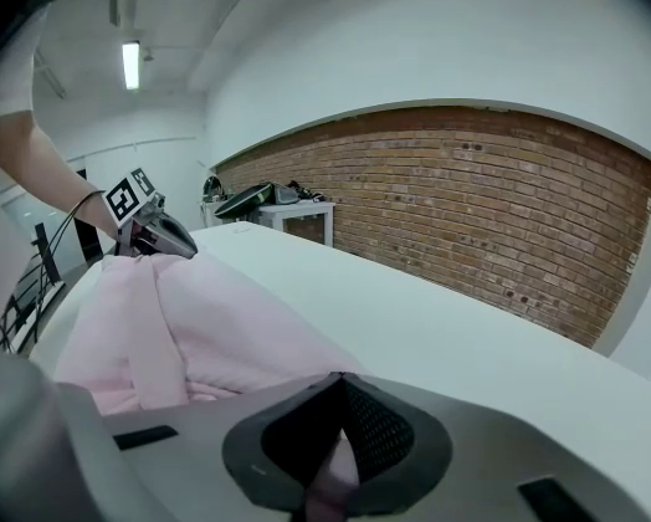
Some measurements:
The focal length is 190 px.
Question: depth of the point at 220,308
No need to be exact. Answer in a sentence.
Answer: The range from the camera to the point at 220,308 is 18 centimetres.

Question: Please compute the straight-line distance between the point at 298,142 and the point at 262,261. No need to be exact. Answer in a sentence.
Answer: The distance separating the point at 298,142 and the point at 262,261 is roughly 180 centimetres.

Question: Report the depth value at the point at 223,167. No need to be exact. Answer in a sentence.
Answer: The point at 223,167 sits 326 centimetres from the camera.

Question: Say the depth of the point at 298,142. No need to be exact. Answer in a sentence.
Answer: The point at 298,142 is at a depth of 170 centimetres.

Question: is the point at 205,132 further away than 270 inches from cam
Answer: No

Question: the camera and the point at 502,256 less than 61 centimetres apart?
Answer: No

